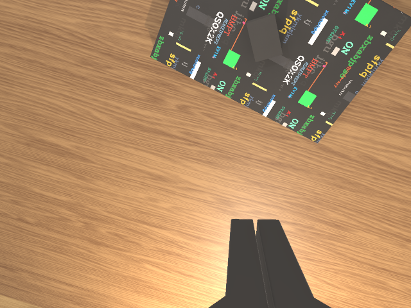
the surface at [167, 285] depth estimate - 595 mm
range to the book at [307, 65] - 332 mm
further back: the block at [264, 37] or the surface at [46, 210] - the surface at [46, 210]
the surface at [47, 127] z-depth - 454 mm
camera depth of the surface at [261, 0] - 309 mm
the surface at [32, 59] depth value - 403 mm
viewer distance to the surface at [62, 180] - 504 mm
the surface at [174, 194] depth - 476 mm
